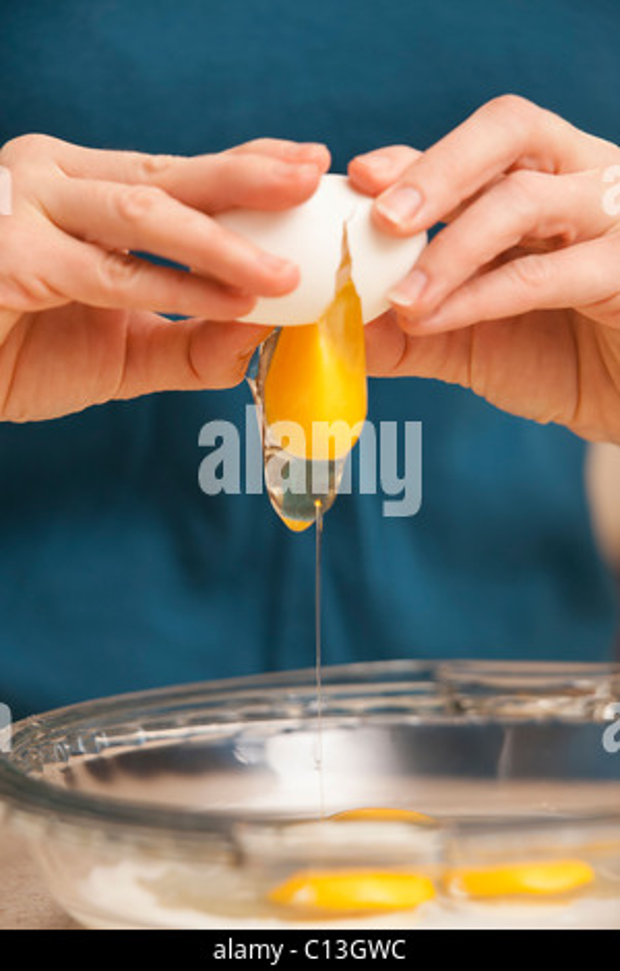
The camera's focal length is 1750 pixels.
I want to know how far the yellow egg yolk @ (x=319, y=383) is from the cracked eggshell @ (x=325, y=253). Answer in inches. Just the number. 1.5
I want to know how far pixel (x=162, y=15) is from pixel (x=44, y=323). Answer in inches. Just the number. 7.2
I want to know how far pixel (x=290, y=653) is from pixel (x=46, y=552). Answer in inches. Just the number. 4.1
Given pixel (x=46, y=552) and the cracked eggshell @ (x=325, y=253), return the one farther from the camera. pixel (x=46, y=552)
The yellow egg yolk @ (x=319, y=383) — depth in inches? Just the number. 18.6
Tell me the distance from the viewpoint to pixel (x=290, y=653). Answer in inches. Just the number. 27.3
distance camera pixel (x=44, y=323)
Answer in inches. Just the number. 21.4
